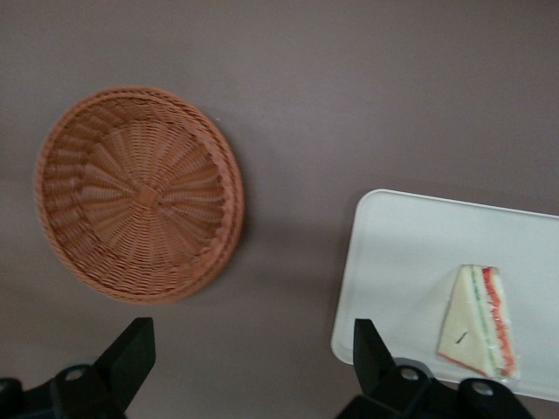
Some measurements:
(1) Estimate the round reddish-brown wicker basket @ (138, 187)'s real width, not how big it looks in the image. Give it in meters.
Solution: 0.288 meters, roughly.
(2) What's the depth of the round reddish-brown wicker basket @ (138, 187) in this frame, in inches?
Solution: 19.3 inches, roughly.
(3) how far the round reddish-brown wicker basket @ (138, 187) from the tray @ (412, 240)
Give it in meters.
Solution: Straight line: 0.401 meters.
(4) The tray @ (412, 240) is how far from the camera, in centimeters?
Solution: I'd estimate 47.9 centimeters.
